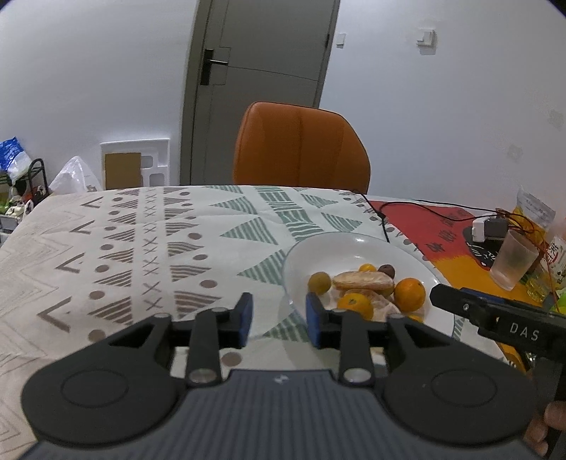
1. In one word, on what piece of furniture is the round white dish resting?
Table
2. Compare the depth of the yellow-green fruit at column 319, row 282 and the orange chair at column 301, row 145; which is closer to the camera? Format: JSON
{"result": "yellow-green fruit"}
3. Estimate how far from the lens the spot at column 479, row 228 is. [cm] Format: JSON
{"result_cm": 50.7}
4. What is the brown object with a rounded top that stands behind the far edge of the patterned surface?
It is the backrest of a chair.
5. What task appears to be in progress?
Handling fruit on a plate
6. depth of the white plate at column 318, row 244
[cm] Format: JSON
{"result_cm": 32.3}
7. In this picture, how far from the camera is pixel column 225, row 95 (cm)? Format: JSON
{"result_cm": 141.0}
